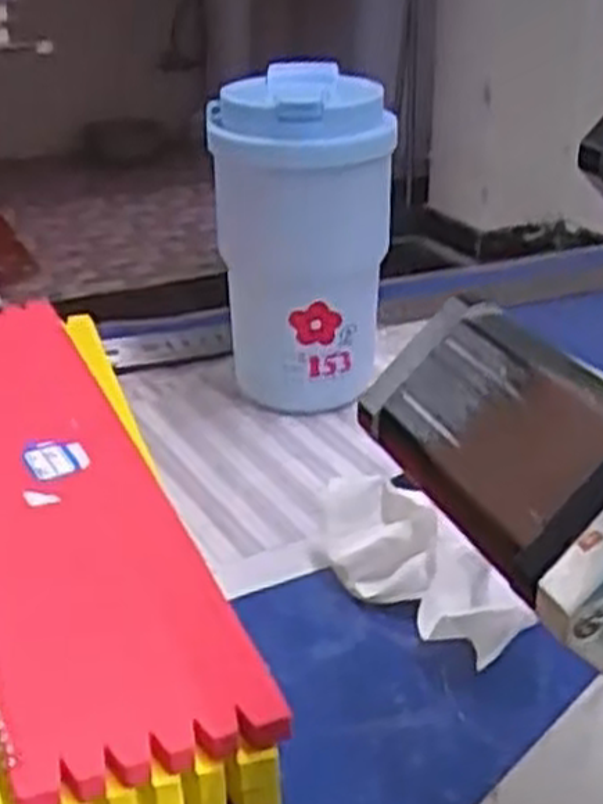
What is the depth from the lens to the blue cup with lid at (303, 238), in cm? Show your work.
Edge pixels: (301, 61), (301, 414)
Real span across the line of sight ≈ 17.5 cm
Apparent span = 414 - 61 = 353 px
Focal length ≈ 1090 px
Distance from the camera = focal length · real span / apparent span = 1090 · 17.5 / 353 = 54.0 cm
